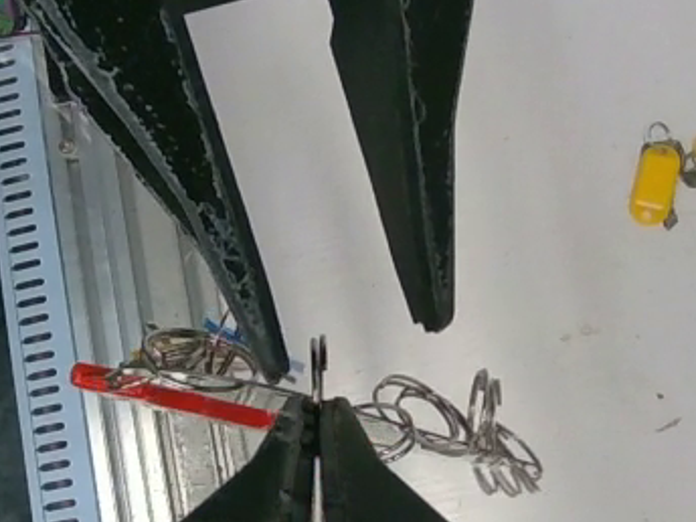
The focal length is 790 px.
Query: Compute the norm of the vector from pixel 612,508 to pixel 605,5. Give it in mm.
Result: 300 mm
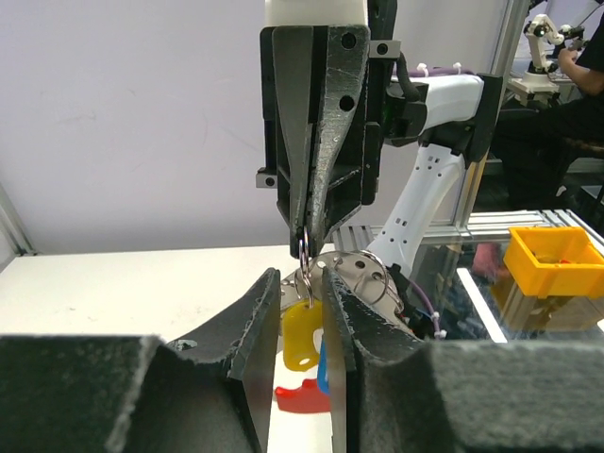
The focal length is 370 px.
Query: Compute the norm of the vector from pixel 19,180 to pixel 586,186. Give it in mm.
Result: 2716 mm
